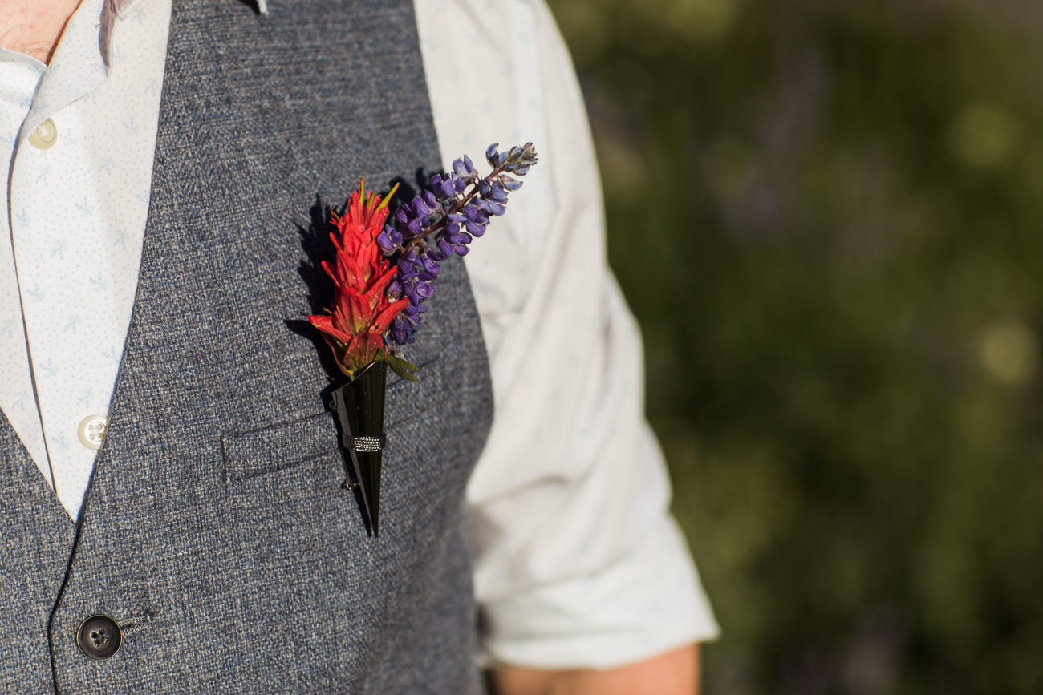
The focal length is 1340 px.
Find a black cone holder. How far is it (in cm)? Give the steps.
Pixel: (364, 433)
Edges: (362, 370), (375, 535)
Apparent span = √((375 - 362)² + (535 - 370)²) = 166 px
Actual span ≈ 6.3 cm
Distance = focal length × actual span / apparent span = 1340 × 6.3 / 166 = 50.9 cm
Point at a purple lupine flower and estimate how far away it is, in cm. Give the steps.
Pixel: (445, 226)
Edges: (389, 334), (527, 143)
Apparent span = √((527 - 389)² + (334 - 143)²) = 236 px
Actual span ≈ 8.8 cm
Distance = focal length × actual span / apparent span = 1340 × 8.8 / 236 = 50.0 cm
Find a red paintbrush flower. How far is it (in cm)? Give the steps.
Pixel: (358, 285)
Edges: (354, 375), (364, 186)
Apparent span = √((364 - 354)² + (375 - 186)²) = 189 px
Actual span ≈ 7.0 cm
Distance = focal length × actual span / apparent span = 1340 × 7.0 / 189 = 49.6 cm
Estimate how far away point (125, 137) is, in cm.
50.7
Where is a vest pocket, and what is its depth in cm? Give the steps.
Pixel: (277, 447)
Edges: (225, 462), (336, 430)
Apparent span = √((336 - 225)² + (462 - 430)²) = 116 px
Actual span ≈ 4.5 cm
Distance = focal length × actual span / apparent span = 1340 × 4.5 / 116 = 52.0 cm
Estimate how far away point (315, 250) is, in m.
0.529
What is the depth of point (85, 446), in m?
0.491
